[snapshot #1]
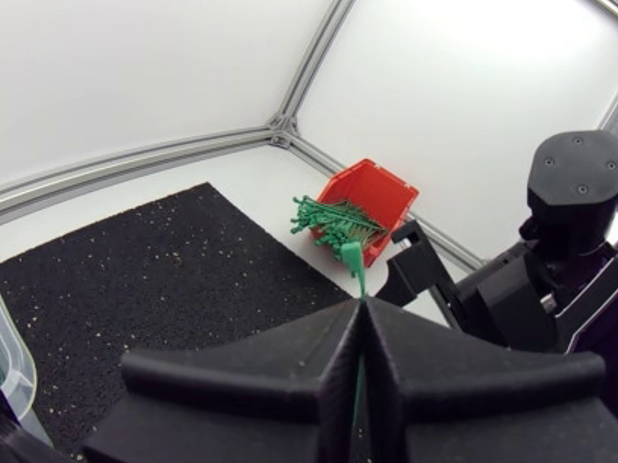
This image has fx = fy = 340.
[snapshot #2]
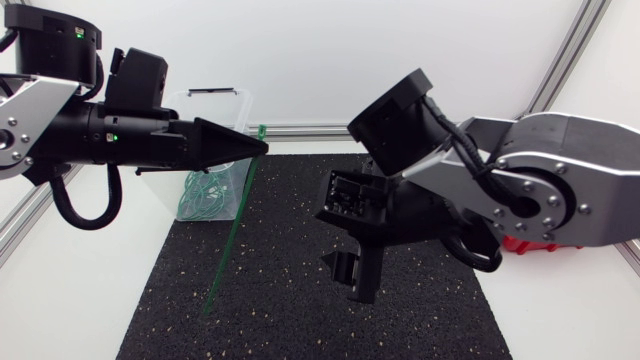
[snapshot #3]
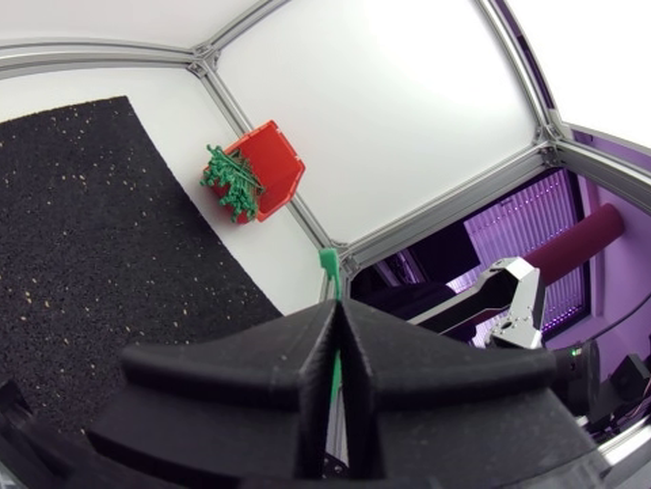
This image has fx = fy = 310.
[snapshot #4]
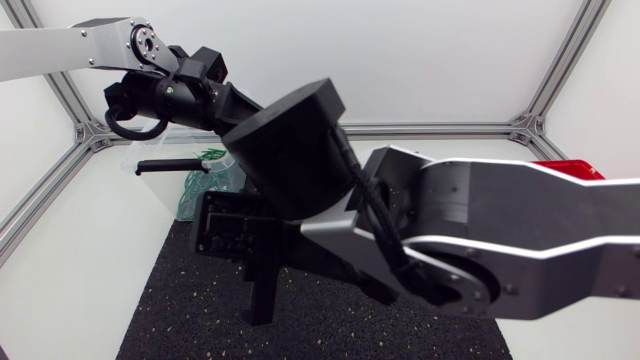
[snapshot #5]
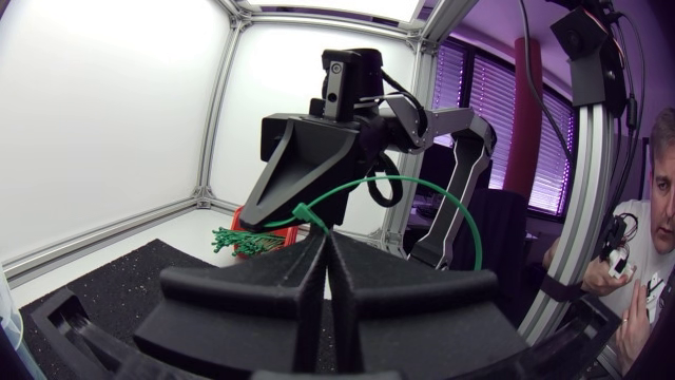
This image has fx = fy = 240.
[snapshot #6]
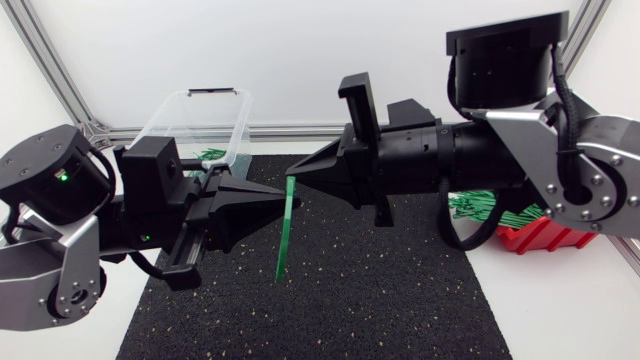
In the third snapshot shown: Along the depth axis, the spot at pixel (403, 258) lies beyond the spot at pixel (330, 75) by 54.0 inches.
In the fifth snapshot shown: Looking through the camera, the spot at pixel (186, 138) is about 28.4 inches away.
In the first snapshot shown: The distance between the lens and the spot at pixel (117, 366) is 11.8 inches.
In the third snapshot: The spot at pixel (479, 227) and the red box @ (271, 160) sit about 101.1 inches from each other.
